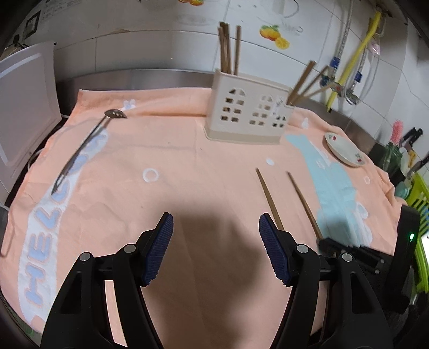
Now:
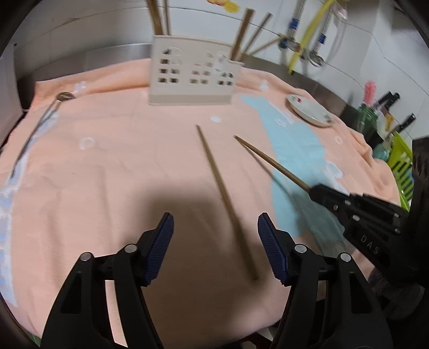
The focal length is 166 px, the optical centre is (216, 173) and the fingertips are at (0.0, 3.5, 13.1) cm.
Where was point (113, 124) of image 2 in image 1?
[177, 158]
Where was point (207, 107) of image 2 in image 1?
[260, 147]
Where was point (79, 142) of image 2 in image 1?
[142, 172]
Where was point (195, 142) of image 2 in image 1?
[258, 187]
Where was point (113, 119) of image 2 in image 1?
[176, 152]
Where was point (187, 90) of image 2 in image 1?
[245, 129]
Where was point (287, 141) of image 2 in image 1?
[326, 185]
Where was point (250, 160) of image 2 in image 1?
[300, 206]
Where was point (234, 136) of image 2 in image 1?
[286, 181]
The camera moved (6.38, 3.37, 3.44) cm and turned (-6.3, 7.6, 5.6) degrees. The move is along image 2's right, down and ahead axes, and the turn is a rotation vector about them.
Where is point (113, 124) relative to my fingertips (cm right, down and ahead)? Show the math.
Match in image 1: (177, 158)
Lens distortion: too large to triangulate
Depth ≈ 22.9 cm
Right of the camera ≈ -17.1 cm
Down from the camera ≈ -8.2 cm
From the fingertips = (right, down, depth) - fingertips = (-17.1, -8.2, 22.9) - (0.0, 3.5, 13.1) = (-17.1, -11.7, 9.8) cm
Would closing now pinch that exact spot? no
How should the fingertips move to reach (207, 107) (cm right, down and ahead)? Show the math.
Match in image 1: (260, 147)
Lens distortion: too large to triangulate
Depth ≈ 33.3 cm
Right of the camera ≈ -1.9 cm
Down from the camera ≈ -14.1 cm
From the fingertips = (right, down, depth) - fingertips = (-1.9, -14.1, 33.3) - (0.0, 3.5, 13.1) = (-1.9, -17.6, 20.2) cm
Would closing now pinch that exact spot? no
